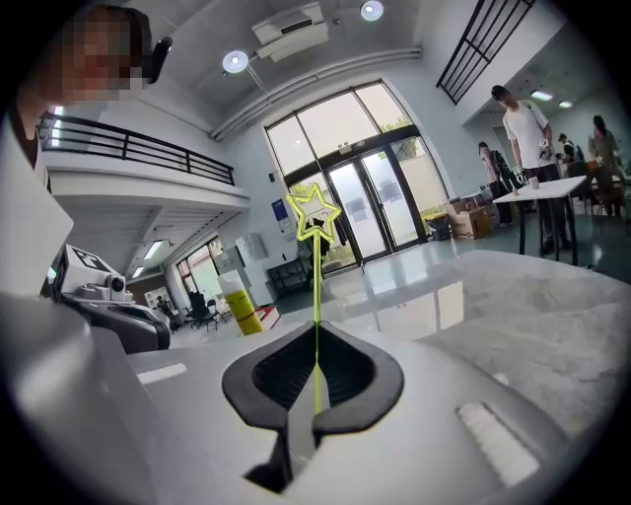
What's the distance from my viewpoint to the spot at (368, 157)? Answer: 2961 millimeters
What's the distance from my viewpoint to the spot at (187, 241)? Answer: 3912 millimeters
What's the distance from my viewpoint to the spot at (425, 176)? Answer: 2745 millimeters
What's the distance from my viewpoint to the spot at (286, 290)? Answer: 3353 millimeters
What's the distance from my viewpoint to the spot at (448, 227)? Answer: 2525 millimeters
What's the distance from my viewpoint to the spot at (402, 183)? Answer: 2879 millimeters
